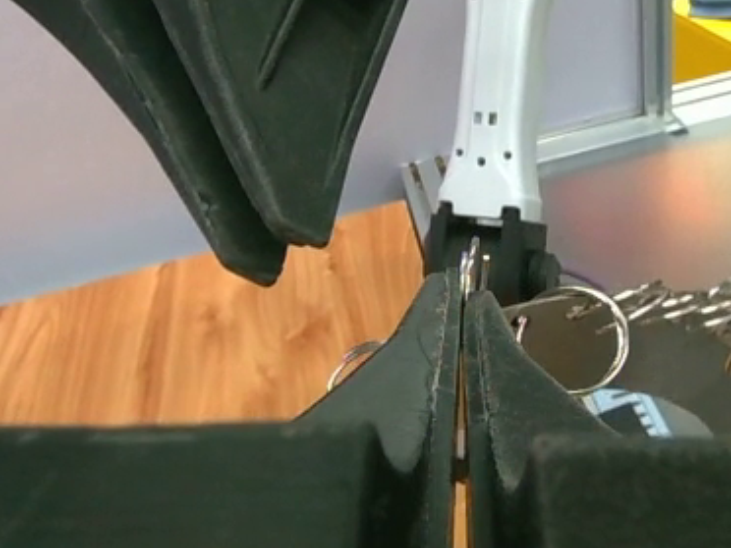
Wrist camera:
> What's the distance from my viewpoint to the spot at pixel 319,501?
3.5 cm
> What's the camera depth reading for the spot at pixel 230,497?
3.5 cm
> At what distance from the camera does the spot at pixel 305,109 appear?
16.7 cm
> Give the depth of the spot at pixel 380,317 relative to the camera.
68.7 cm
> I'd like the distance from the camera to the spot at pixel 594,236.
70.2 cm
